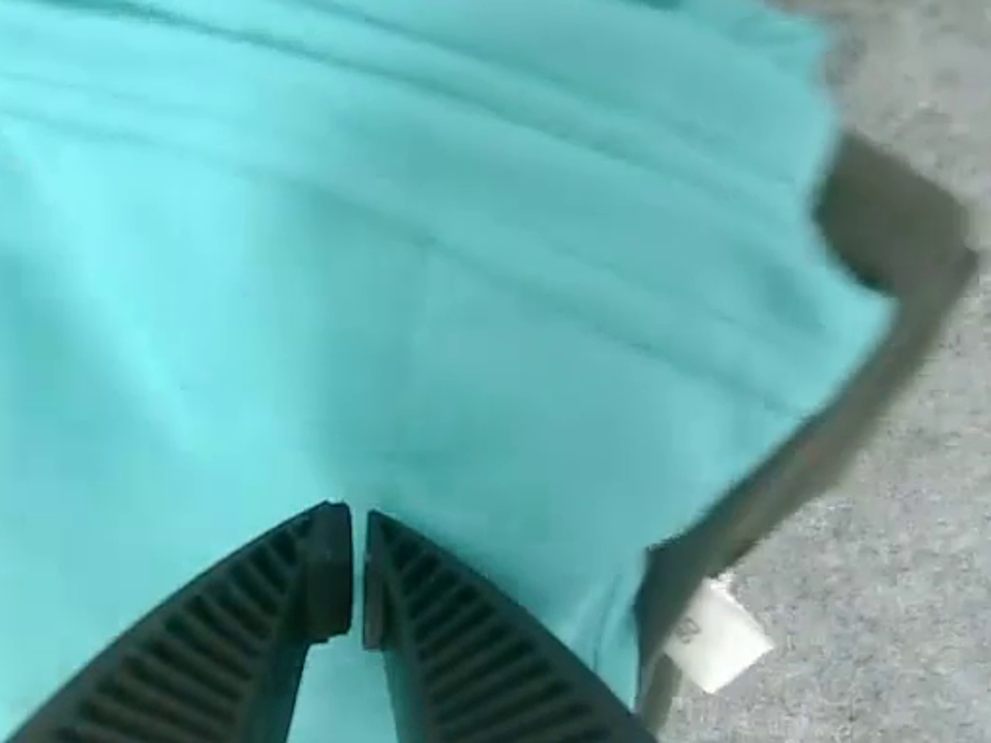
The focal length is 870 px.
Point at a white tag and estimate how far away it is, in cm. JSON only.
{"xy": [721, 630], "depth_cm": 14.0}
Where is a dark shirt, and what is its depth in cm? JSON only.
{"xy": [886, 275], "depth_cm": 13.5}
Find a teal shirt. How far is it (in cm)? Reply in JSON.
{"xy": [360, 296], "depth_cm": 14.0}
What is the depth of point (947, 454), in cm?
22.6
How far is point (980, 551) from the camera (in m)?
0.232
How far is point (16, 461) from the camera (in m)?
0.157
